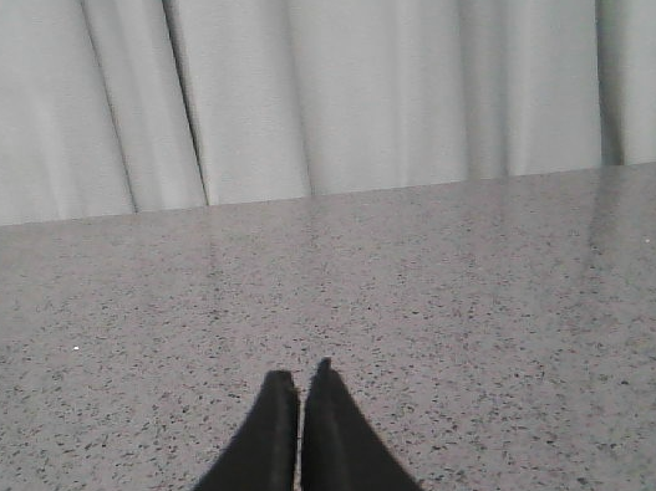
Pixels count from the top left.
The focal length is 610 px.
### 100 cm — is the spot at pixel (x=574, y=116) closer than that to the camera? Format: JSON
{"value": true}

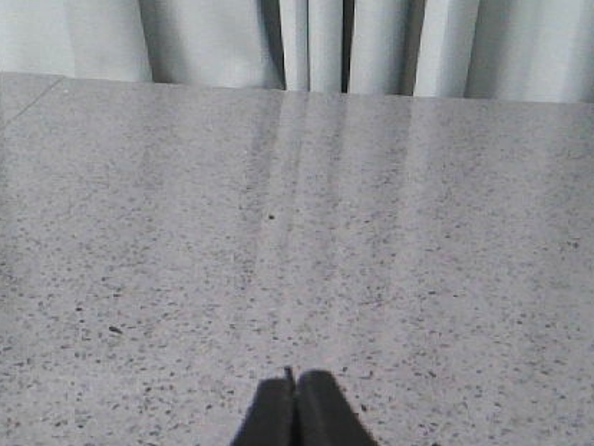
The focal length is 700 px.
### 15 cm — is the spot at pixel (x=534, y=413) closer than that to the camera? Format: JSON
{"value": false}

